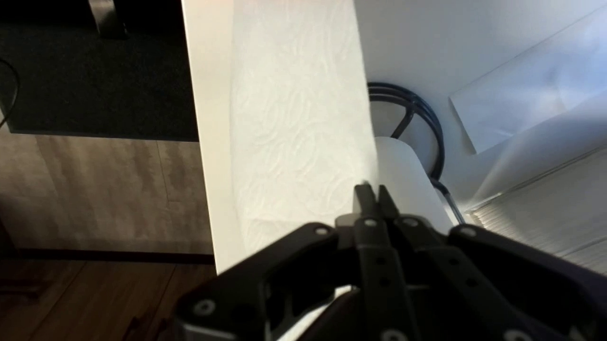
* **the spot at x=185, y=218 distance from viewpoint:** 156.0 cm
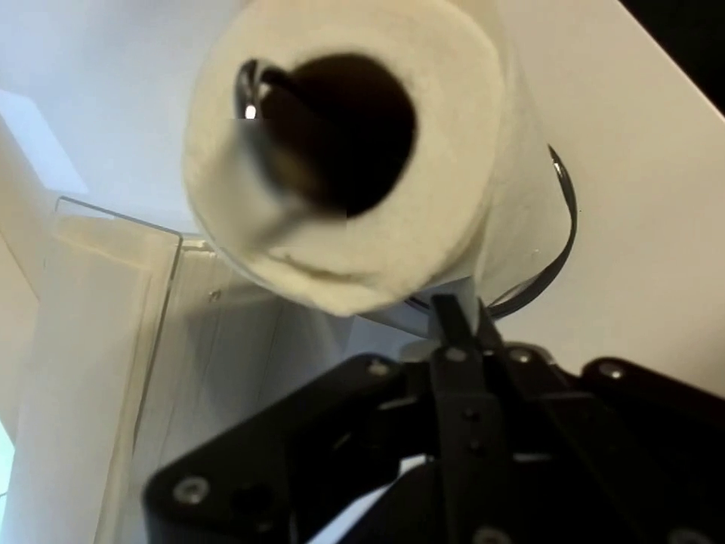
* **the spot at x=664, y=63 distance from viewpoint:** 40.6 cm
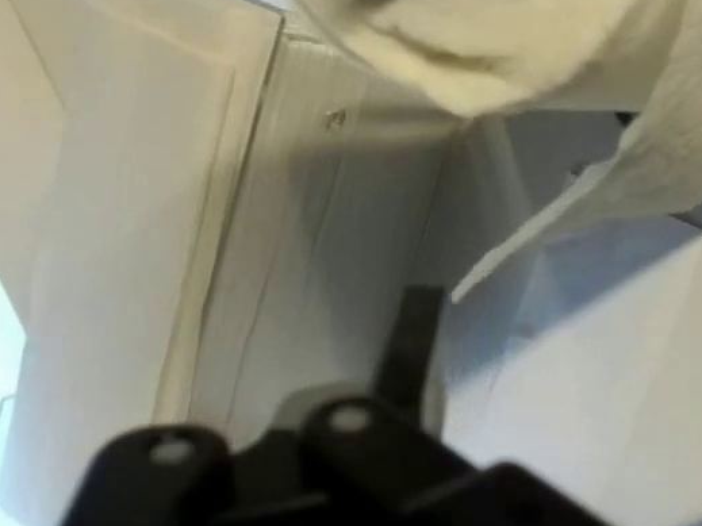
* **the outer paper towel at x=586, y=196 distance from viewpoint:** 18.9 cm
